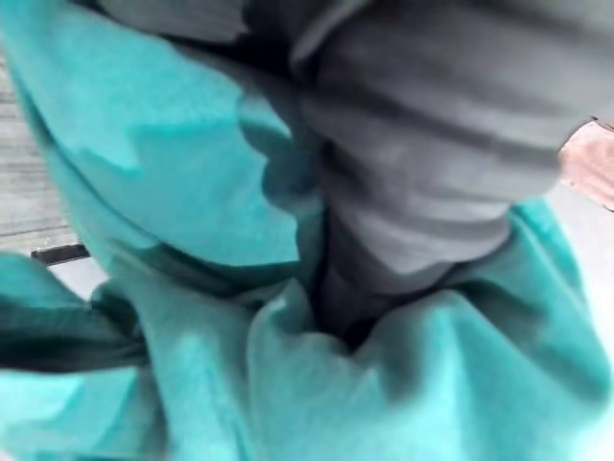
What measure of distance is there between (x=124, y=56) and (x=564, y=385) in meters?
0.128

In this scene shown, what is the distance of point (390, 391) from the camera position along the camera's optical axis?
61 millimetres

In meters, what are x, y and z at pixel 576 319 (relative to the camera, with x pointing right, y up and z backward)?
(0.060, -0.018, -0.066)

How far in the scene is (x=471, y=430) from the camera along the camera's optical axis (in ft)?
0.208

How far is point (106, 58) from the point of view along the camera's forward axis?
0.228 feet

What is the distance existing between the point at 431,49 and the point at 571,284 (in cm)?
6.9

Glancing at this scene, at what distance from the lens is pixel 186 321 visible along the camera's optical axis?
6.8 centimetres

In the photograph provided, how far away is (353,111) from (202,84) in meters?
0.038

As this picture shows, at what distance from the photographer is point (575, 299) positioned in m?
0.068

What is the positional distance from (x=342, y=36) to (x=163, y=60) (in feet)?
0.144

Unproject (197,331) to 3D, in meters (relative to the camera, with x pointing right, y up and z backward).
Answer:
(-0.027, -0.021, -0.067)

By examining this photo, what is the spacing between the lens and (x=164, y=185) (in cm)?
7.8

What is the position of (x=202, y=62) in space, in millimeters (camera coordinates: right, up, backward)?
(-27, 43, -71)

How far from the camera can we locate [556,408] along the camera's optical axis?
64mm

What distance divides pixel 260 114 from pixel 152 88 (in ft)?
0.088

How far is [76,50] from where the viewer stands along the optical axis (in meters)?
0.068

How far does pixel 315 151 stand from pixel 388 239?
0.100ft

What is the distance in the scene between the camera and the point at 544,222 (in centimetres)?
7.6
